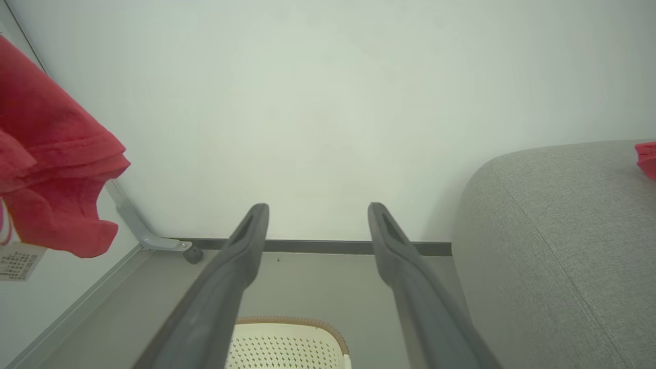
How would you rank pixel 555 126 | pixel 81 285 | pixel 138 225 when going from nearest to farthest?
pixel 555 126
pixel 81 285
pixel 138 225

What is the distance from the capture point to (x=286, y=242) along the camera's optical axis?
0.757 m

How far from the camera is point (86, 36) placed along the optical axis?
0.533 metres

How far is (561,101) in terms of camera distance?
0.415 meters

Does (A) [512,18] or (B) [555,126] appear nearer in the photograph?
(A) [512,18]

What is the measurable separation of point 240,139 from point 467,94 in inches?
19.33

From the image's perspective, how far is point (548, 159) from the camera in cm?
35.5

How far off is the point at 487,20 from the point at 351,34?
21.8 cm

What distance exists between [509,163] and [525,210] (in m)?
0.117

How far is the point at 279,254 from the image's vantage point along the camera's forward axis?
0.773 metres

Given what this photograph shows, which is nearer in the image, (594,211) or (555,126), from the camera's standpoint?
(594,211)

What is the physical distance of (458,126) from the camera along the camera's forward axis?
1.569ft

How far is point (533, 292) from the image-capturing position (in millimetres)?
250

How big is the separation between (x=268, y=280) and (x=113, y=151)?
598mm

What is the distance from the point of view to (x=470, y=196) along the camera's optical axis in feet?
1.461

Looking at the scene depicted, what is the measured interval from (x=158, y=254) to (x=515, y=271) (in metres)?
1.032

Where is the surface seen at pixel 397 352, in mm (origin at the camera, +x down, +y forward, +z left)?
(295, 481, -138)

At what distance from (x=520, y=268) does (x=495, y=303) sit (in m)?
0.072

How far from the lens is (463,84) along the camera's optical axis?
0.438m

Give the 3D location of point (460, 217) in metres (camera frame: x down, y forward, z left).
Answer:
(0.028, 0.491, -0.264)

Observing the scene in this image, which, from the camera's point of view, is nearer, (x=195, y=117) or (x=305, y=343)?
(x=305, y=343)

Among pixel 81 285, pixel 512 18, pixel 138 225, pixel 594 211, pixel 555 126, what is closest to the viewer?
pixel 594 211

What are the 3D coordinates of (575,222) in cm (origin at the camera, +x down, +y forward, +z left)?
(2.2, 25.5, -26.6)
